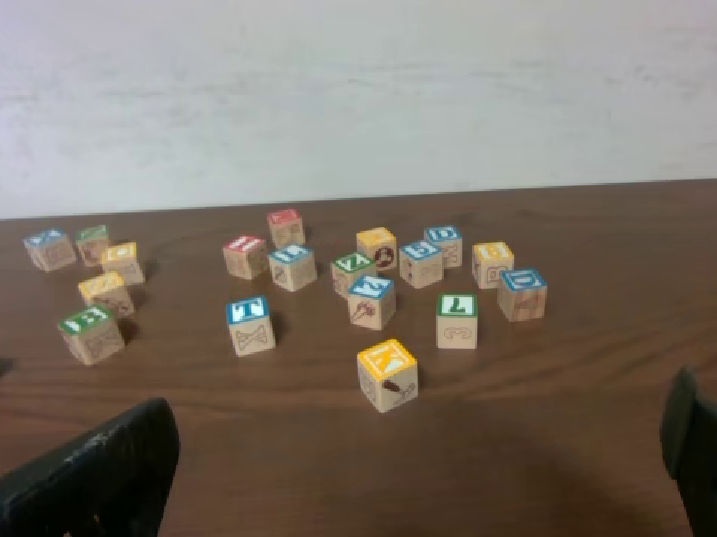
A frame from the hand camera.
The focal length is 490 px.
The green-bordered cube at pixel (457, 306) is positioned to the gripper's right.
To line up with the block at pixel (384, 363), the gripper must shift left.
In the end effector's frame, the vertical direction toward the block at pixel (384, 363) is down.
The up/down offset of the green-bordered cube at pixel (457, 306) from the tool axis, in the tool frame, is 10.5 cm down.
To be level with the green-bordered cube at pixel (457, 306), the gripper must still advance 24.3 cm.
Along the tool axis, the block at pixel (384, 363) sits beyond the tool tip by 18.5 cm.
